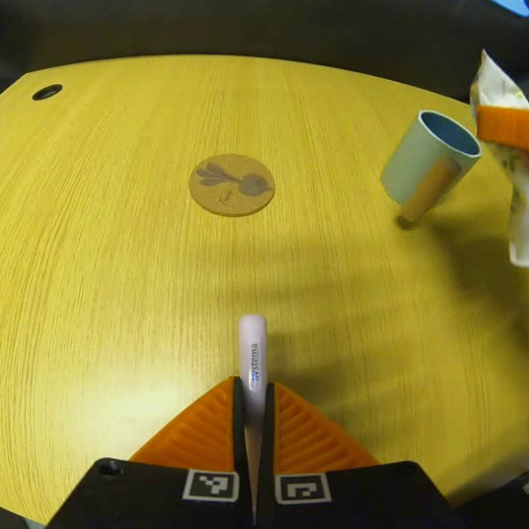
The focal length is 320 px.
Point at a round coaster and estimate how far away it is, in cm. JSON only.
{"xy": [232, 186], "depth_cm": 28.3}
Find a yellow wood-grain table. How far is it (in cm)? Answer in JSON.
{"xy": [40, 293], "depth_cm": 20.9}
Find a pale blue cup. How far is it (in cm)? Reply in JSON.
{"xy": [428, 158], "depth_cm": 24.1}
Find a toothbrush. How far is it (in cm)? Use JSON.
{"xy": [253, 361], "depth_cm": 14.1}
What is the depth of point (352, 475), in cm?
6.6
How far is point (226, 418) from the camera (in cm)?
11.0
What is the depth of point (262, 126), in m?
0.341
